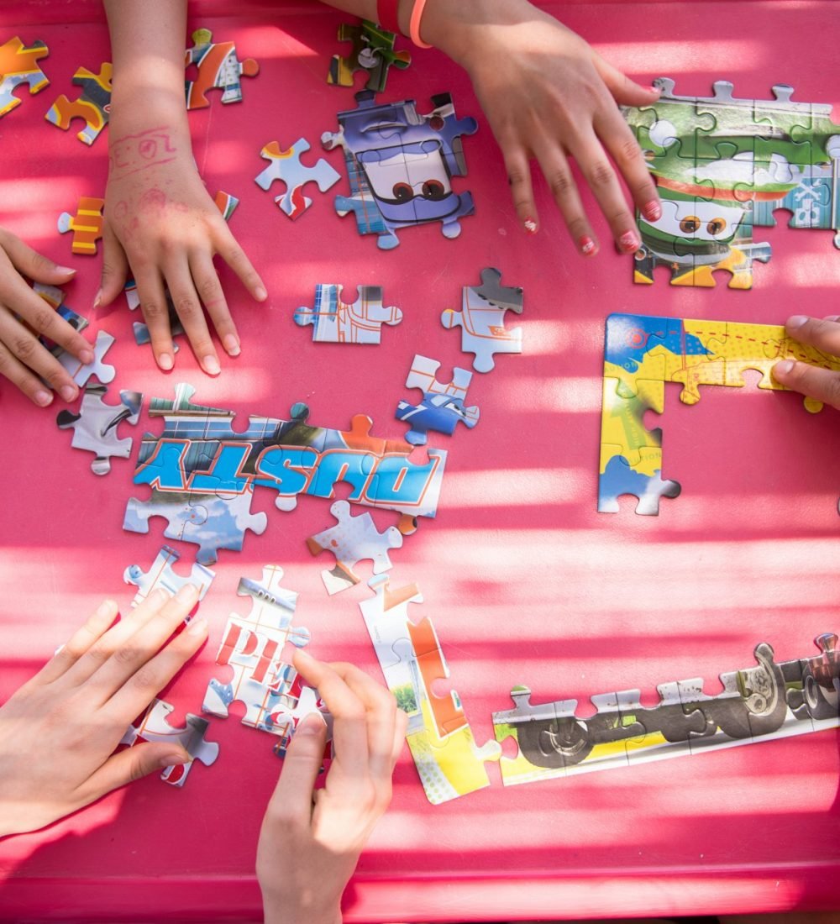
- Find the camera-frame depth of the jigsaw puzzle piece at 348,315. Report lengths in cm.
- Depth: 68.7 centimeters.
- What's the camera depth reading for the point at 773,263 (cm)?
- About 69.1 centimeters from the camera.
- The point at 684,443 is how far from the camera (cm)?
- Roughly 67.2 centimeters from the viewpoint.
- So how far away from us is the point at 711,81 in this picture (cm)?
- Its depth is about 71.1 centimeters.
